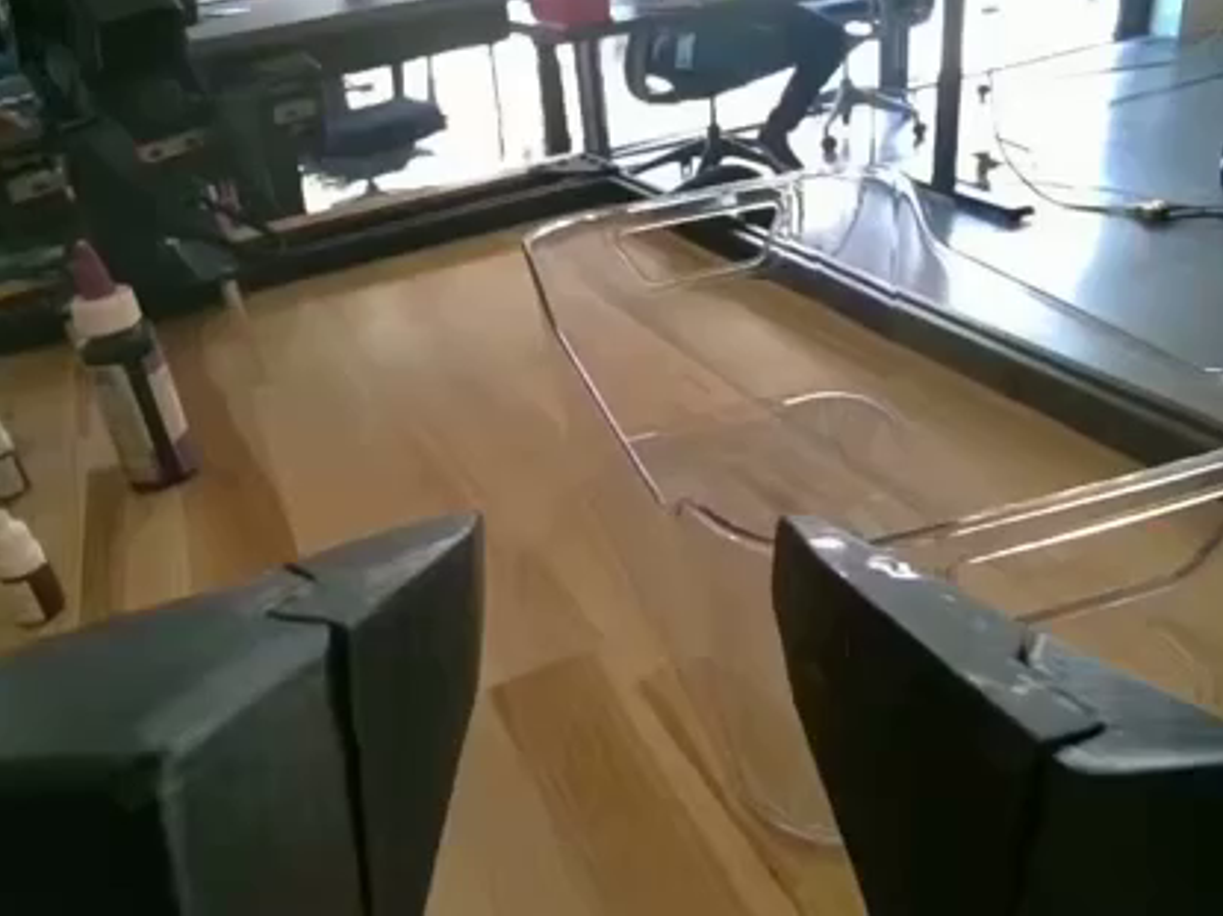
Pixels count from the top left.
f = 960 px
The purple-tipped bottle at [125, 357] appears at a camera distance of 0.427 meters.
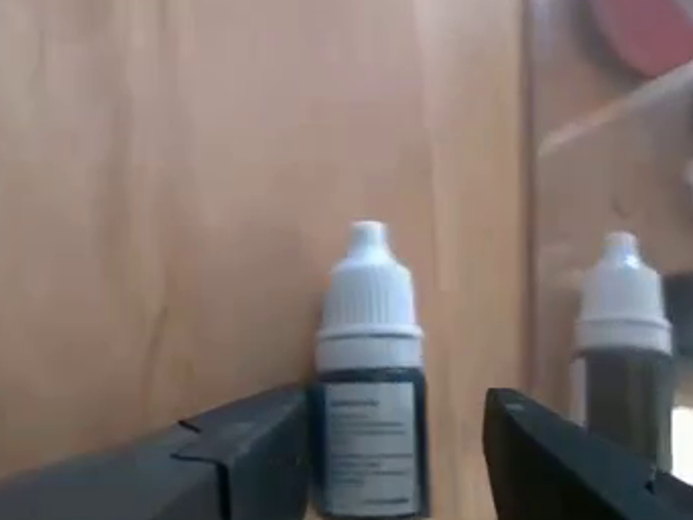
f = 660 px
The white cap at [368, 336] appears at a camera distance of 0.101 meters.
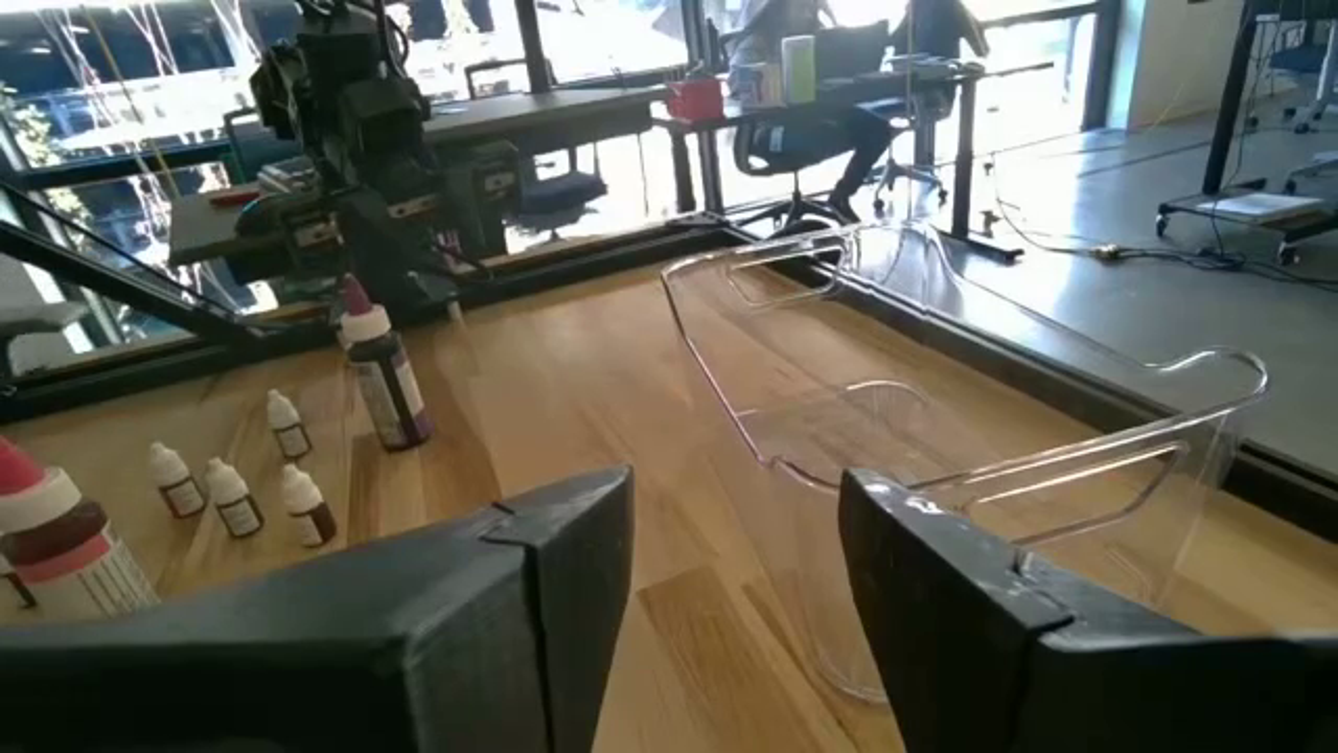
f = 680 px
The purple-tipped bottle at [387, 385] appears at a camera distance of 0.437 meters.
